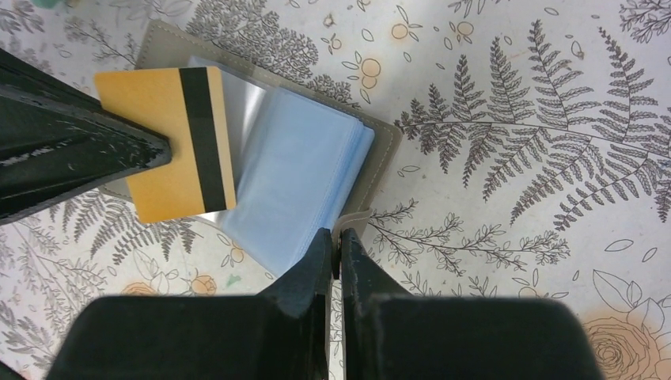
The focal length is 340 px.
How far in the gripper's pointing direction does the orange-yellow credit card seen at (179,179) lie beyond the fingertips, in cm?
4.3

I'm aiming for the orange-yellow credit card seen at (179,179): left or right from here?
left

